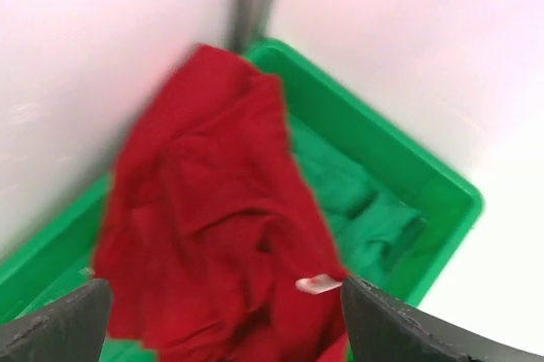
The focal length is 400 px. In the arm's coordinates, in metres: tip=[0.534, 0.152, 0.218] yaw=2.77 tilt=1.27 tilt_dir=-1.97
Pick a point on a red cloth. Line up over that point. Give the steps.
Red cloth: pixel (215, 229)
Spot straight below the gripper: (206, 342)
Error right in the picture: about 0.003 m
Error up in the picture: about 0.069 m
Picture right, in the arm's axes = (cos(yaw), sin(yaw)) = (cos(2.77), sin(2.77)) = (-0.932, 0.363)
Picture up, in the arm's axes = (-sin(yaw), cos(yaw)) = (-0.363, -0.932)
Move = error right * picture right + error up * picture up = 0.003 * (-0.932, 0.363) + 0.069 * (-0.363, -0.932) = (-0.028, -0.063) m
Goal = tip + move = (0.534, 0.152) + (-0.028, -0.063) = (0.506, 0.089) m
Length of the move = sqrt((-0.028)^2 + (-0.063)^2) = 0.069 m
Lined up to begin with (within 0.02 m)? 0.069 >= 0.02, so no
